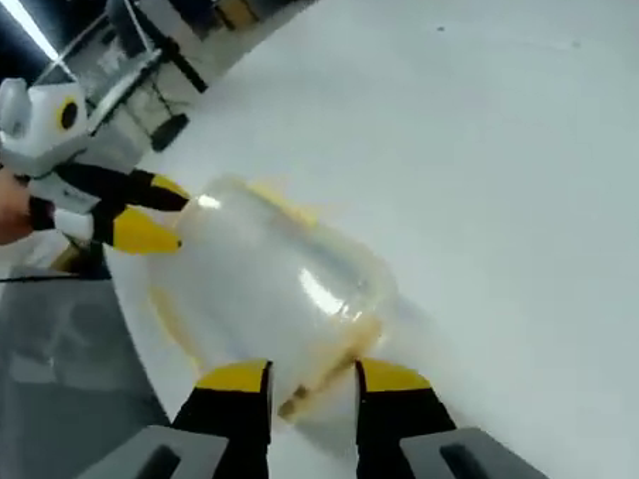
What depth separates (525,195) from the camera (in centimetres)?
19.1

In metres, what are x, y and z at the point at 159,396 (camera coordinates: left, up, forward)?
(0.158, -0.160, 0.239)

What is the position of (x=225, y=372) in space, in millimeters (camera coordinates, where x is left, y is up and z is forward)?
(32, -47, 93)

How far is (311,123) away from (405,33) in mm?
239

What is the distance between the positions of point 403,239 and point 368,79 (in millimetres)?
244

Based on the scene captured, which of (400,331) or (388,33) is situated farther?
(388,33)

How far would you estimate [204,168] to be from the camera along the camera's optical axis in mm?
408

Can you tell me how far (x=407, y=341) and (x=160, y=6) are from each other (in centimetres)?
602.3

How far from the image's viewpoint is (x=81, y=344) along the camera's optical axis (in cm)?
26.1

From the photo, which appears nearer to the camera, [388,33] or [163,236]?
[163,236]

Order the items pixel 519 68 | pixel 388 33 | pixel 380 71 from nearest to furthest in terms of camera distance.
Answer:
pixel 519 68 < pixel 380 71 < pixel 388 33

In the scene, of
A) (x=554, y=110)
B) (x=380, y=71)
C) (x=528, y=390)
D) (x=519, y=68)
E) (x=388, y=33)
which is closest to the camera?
(x=528, y=390)

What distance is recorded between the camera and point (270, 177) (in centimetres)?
32.7

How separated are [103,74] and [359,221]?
19.755 ft

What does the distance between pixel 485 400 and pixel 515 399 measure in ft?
0.07

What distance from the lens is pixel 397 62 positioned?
1.129 ft

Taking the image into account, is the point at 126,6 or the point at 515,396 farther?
the point at 126,6

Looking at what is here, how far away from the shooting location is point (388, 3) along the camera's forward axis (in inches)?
19.08

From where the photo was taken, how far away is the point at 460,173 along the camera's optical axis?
0.23 meters

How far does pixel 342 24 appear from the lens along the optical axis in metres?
0.50

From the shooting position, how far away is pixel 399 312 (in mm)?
196

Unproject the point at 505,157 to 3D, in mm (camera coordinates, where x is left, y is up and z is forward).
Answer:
(-159, 67, 213)

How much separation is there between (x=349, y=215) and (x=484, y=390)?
0.17 m
